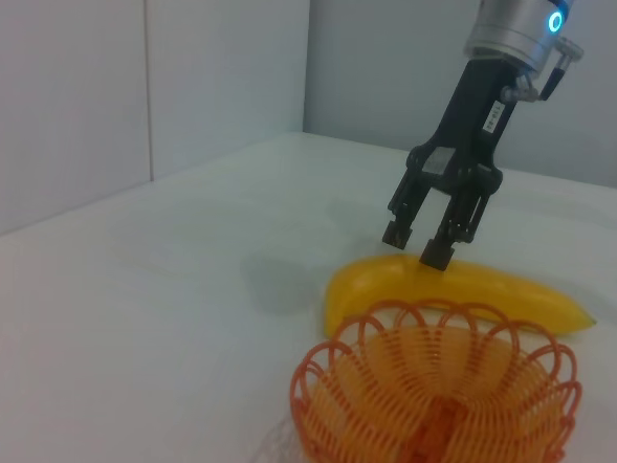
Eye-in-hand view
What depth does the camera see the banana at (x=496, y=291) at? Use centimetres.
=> That's 46.3 centimetres.
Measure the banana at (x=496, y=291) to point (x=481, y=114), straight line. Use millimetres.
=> About 127 millimetres.
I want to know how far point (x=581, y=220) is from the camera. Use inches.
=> Around 28.2 inches.
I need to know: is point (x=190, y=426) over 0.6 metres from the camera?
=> no
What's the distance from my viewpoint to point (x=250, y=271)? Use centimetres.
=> Roughly 52.9 centimetres from the viewpoint.
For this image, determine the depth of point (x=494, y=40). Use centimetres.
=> I'd estimate 44.4 centimetres.
